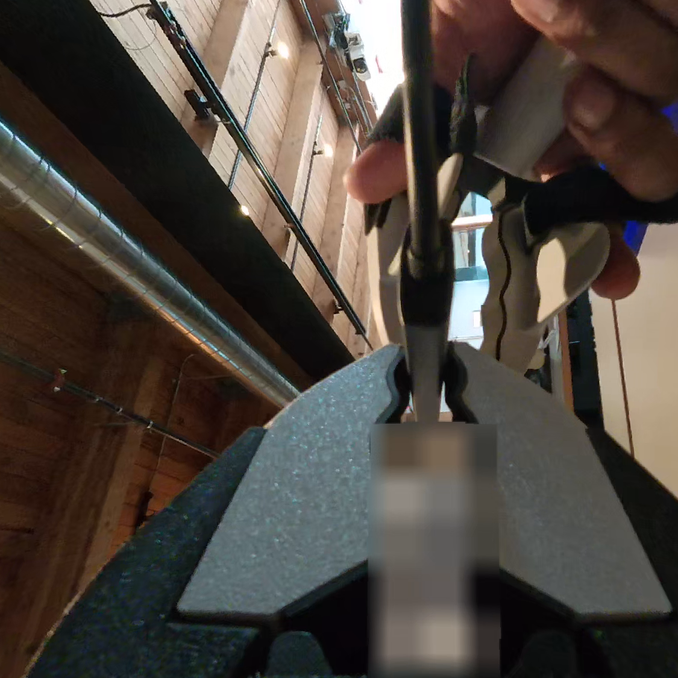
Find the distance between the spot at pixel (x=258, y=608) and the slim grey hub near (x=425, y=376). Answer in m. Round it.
~0.06 m

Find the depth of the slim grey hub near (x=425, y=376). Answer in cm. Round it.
The slim grey hub near (x=425, y=376) sits about 10 cm away.

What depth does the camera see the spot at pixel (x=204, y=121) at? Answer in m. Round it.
Roughly 4.21 m from the viewpoint.

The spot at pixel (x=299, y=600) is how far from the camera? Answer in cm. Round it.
It's 6 cm away.

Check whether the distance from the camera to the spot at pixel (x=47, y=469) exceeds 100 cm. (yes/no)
yes

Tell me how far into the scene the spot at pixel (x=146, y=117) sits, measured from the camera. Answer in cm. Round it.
241 cm.

